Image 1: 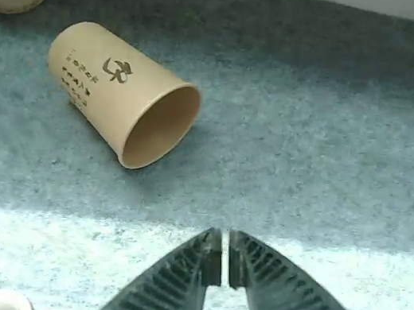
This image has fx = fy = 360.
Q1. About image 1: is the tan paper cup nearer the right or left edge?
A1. left

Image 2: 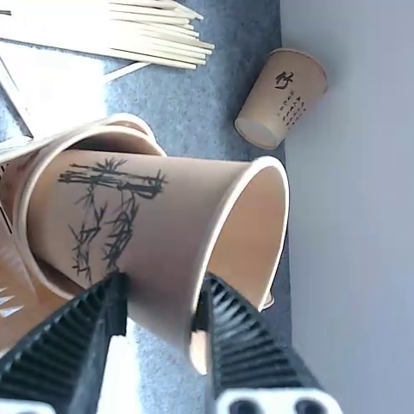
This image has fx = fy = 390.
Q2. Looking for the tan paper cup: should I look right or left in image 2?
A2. right

